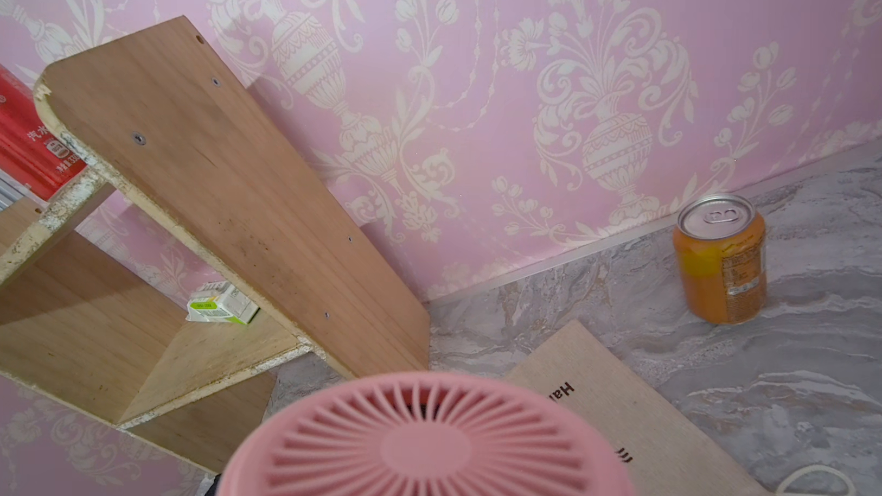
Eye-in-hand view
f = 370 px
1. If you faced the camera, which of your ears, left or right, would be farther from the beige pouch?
right
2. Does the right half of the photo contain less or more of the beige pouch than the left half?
more
